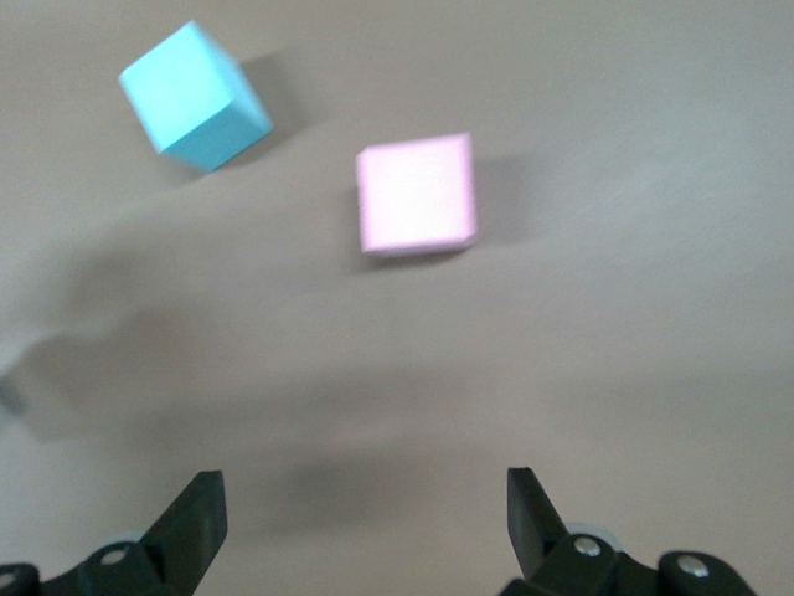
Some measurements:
Q: What is the projected distance from the fingertips to the light blue cube along the approach direction?
A: 15.5 centimeters
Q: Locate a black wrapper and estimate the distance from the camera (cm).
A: no black wrapper visible
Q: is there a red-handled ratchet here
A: no
